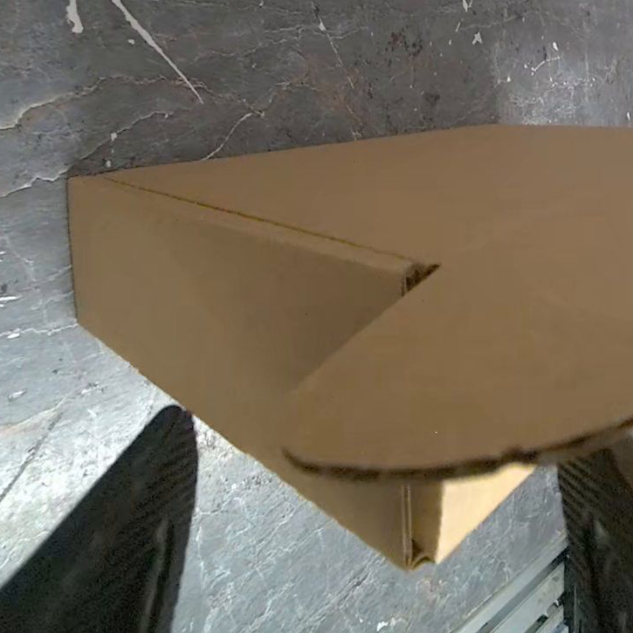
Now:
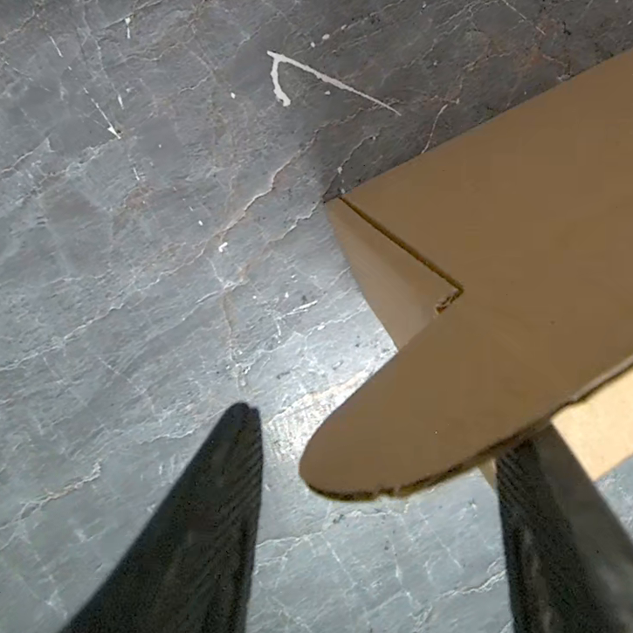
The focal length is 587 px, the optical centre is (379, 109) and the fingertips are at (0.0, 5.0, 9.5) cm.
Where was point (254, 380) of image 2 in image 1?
out of view
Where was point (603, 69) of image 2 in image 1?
[402, 139]
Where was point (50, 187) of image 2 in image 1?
out of view
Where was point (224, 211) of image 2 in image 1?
out of view
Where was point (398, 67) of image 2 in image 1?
[217, 52]
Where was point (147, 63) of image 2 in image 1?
out of view
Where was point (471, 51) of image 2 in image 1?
[289, 71]
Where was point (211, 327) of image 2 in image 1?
out of view
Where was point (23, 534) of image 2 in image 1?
out of view
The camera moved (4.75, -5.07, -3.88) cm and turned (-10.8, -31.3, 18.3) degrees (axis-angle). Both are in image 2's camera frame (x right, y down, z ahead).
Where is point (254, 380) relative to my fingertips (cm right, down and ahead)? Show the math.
Match in image 1: out of view, so can't triangulate
Estimated depth ≈ 27.0 cm
Right of the camera ≈ -5.8 cm
Down from the camera ≈ 11.7 cm
From the fingertips = (right, down, depth) - fingertips = (-5.8, 11.7, 27.0) - (0.0, 5.0, 9.5) = (-5.8, 6.7, 17.5) cm
Between the fingers? no
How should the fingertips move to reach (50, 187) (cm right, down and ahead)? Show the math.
Match in image 1: out of view, so can't triangulate
Estimated depth ≈ 25.0 cm
Right of the camera ≈ -14.1 cm
Down from the camera ≈ 3.1 cm
From the fingertips = (right, down, depth) - fingertips = (-14.1, 3.1, 25.0) - (0.0, 5.0, 9.5) = (-14.1, -1.9, 15.5) cm
Between the fingers? no
